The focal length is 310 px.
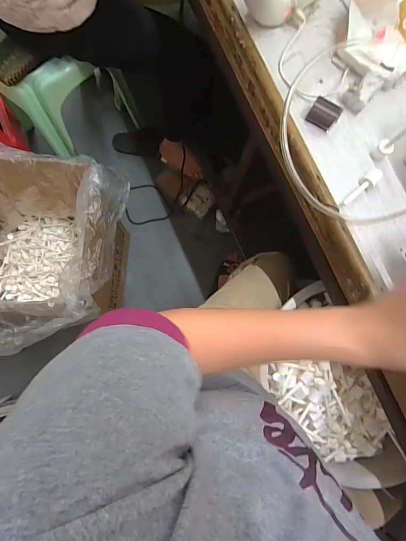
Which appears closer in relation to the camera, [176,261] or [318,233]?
[318,233]

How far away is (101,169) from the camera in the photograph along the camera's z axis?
69.1 cm

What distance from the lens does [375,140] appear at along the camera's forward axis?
444 millimetres

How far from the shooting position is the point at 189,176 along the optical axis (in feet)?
3.547

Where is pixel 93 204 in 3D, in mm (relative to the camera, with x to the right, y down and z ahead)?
(-234, -139, 657)

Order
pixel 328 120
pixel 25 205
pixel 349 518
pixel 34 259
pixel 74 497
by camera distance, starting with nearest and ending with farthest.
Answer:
pixel 74 497 → pixel 349 518 → pixel 328 120 → pixel 25 205 → pixel 34 259

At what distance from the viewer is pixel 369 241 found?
425mm

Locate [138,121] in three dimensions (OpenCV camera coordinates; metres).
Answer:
(-0.237, -0.545, 1.143)

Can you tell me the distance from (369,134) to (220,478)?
1.526 feet

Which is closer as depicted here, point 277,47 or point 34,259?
point 277,47

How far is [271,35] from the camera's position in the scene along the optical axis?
1.503 ft

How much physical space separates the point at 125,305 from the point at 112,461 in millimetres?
951

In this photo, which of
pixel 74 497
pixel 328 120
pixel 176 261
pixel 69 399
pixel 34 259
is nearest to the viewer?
pixel 74 497

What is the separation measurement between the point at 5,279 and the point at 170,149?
703 millimetres

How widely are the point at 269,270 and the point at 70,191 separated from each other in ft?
1.658

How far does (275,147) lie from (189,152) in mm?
566

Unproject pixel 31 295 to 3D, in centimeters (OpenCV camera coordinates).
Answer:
(-56.6, 8.3, 100.4)

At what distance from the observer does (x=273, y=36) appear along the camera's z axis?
457 mm

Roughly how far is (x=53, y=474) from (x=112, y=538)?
0.032 m

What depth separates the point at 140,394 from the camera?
6.93 inches

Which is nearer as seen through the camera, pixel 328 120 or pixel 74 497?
pixel 74 497

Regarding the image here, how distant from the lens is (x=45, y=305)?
63.0 cm

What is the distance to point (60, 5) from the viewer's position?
1.913ft
